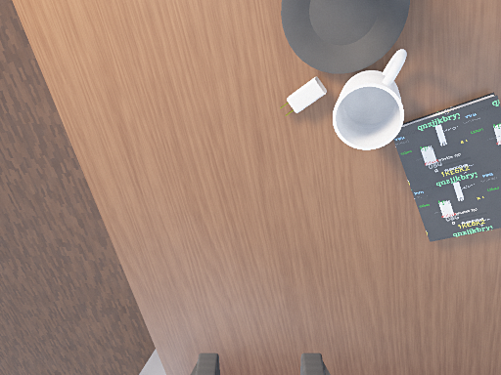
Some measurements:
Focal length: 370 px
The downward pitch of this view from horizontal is 58 deg.
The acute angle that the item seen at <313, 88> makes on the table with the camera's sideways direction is 39 deg.
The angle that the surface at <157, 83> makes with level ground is 0 deg.
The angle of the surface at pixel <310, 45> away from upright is 63 deg.
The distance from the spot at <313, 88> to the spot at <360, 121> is 81 millimetres.
